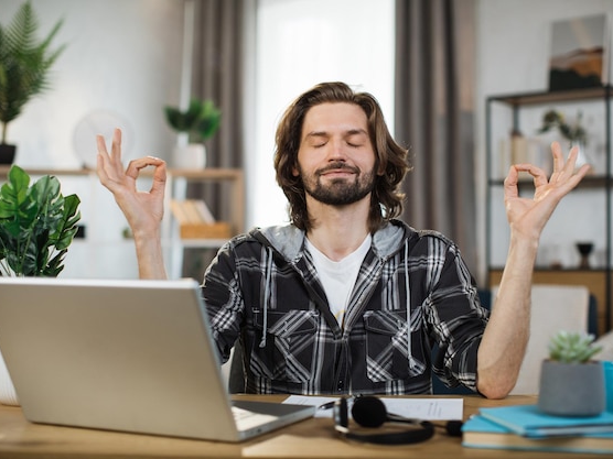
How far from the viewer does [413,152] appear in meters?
4.70

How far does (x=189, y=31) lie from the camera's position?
5637 millimetres

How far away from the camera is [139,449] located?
3.80 ft

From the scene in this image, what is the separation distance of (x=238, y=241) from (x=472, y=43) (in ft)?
9.79

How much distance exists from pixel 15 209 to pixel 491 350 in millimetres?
886

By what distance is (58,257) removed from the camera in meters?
1.65

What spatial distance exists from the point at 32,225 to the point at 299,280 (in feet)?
2.17

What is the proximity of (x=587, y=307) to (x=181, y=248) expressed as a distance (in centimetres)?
259

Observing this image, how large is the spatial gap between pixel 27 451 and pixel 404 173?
137cm

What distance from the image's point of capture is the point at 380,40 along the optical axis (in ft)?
16.5

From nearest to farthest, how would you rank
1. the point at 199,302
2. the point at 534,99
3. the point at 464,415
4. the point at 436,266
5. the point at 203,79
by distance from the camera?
the point at 199,302
the point at 464,415
the point at 436,266
the point at 534,99
the point at 203,79

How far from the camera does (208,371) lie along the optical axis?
44.6 inches

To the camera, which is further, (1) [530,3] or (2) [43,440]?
(1) [530,3]

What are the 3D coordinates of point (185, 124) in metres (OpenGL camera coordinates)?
(-0.66, 0.58, -4.92)

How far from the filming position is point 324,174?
2.10 metres

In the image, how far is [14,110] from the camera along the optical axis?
4.51 m

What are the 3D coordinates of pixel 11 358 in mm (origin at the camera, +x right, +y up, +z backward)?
(-435, -190, -1322)

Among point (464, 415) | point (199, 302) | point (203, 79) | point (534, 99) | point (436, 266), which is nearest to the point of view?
point (199, 302)

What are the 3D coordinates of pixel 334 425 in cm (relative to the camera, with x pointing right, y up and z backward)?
(4, -28, -129)

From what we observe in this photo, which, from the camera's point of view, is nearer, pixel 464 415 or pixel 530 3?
pixel 464 415

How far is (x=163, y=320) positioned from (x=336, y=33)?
422 cm

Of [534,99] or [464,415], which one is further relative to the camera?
[534,99]

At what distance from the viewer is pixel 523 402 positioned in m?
1.52
